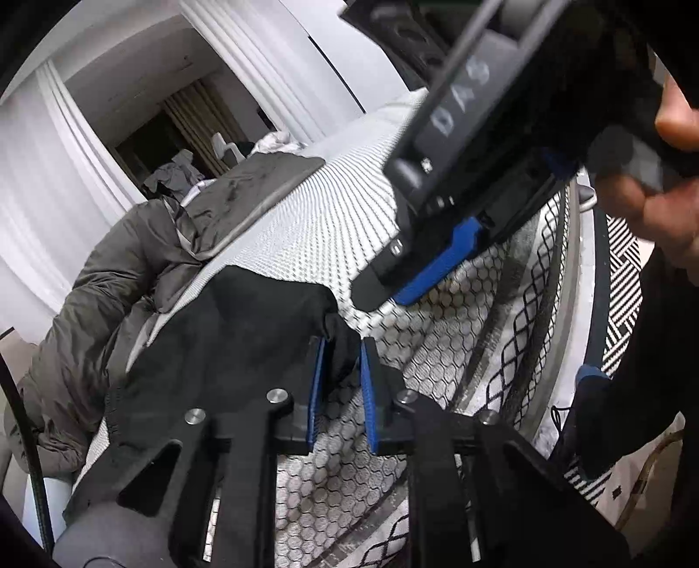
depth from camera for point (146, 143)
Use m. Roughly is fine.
From the viewpoint of this photo, point (146, 143) is 2.47 meters away.
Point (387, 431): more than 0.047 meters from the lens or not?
yes
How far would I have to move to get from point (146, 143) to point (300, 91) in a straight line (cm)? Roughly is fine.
Point (300, 91) lies at a distance from point (146, 143) of about 217 centimeters.
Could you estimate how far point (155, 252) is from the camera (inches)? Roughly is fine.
Relative to the camera, point (155, 252) sits at a depth of 28 inches.
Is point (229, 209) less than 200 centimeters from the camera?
yes
